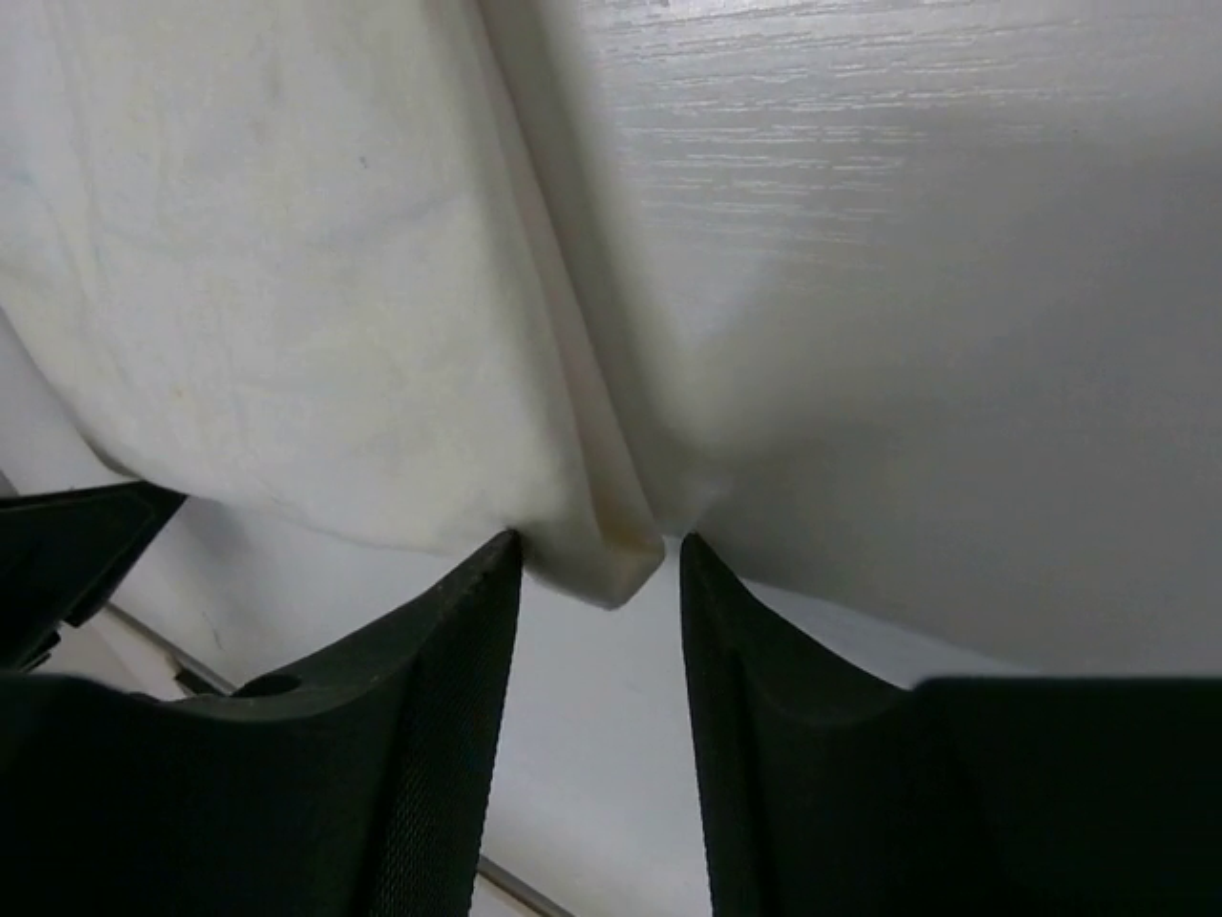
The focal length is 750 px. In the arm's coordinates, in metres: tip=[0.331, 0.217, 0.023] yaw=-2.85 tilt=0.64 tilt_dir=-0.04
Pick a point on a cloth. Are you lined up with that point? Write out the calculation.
Cloth: at (287, 285)
Going straight down, the gripper lands at: (598, 549)
Gap right in the picture ≈ -0.082 m
Gap up in the picture ≈ 0.035 m
Picture right, in the arm's axes = (cos(yaw), sin(yaw)) = (cos(-2.85), sin(-2.85)) = (-0.958, -0.287)
Picture up, in the arm's axes = (-sin(yaw), cos(yaw)) = (0.287, -0.958)
Move = gap right · picture right + gap up · picture up = -0.082 · (-0.958, -0.287) + 0.035 · (0.287, -0.958) = (0.089, -0.010) m
New position = tip + move = (0.331, 0.217) + (0.089, -0.010) = (0.420, 0.207) m
Length of the move = √(0.089² + (-0.010)²) = 0.090 m
Lined up (within 0.02 m)? 0.090 ≥ 0.02, so no
